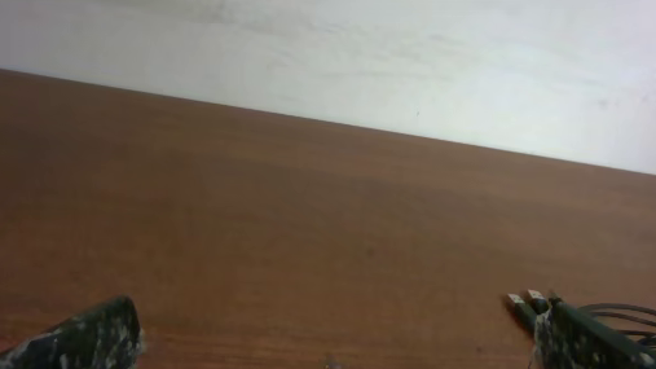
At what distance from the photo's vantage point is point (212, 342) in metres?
0.285

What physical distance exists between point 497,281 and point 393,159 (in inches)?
8.81

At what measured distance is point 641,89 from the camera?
58.2 cm

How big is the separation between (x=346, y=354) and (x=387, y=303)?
61 mm

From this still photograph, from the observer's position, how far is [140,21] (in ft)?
1.852

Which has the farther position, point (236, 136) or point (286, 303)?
point (236, 136)

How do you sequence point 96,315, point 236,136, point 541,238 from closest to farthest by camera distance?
point 96,315, point 541,238, point 236,136

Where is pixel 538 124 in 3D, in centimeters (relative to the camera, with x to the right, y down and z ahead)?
(32.1, -9.0, 61.8)

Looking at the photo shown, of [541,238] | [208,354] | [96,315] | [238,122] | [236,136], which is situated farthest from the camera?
[238,122]

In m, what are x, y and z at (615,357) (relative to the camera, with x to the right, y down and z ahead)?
(0.050, 0.030, 0.071)

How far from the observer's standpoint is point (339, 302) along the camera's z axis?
12.99 inches

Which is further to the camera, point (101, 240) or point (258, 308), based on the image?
point (101, 240)

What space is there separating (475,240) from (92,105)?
0.499 meters

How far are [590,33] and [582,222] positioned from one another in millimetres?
263

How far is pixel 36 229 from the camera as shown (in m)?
0.349

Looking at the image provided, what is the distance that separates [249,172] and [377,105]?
23.8cm

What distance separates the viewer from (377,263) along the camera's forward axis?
0.374 m

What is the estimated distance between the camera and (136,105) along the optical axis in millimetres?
570

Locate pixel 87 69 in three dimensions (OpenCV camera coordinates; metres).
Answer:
(-0.338, -0.162, 0.601)

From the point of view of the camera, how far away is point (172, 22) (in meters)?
0.564

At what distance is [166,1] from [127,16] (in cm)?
5.7

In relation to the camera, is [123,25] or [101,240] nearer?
[101,240]

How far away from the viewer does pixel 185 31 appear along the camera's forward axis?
1.868 feet
